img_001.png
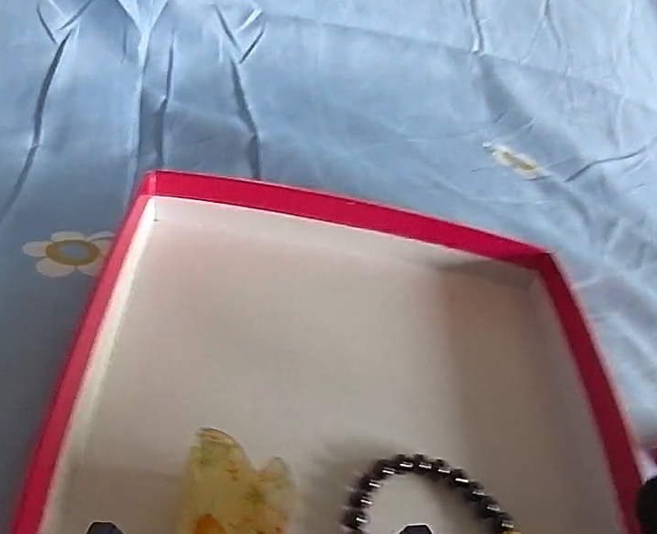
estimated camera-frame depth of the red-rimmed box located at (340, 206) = 11 in.
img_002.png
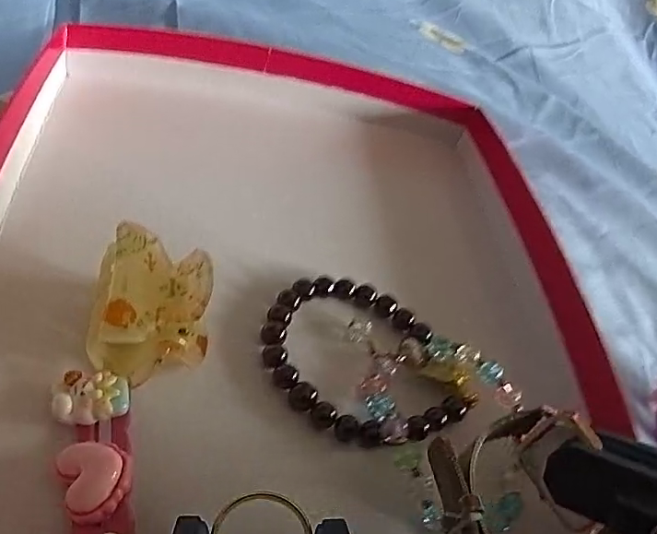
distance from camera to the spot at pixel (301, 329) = 7 in.
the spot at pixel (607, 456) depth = 5 in.
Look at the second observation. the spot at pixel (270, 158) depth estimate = 9 in.
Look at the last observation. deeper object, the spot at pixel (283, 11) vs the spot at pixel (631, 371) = The spot at pixel (283, 11).
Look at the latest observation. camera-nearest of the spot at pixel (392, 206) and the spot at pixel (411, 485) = The spot at pixel (411, 485).
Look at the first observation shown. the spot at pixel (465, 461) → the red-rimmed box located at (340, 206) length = 5 in.
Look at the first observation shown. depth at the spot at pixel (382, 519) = 7 in.
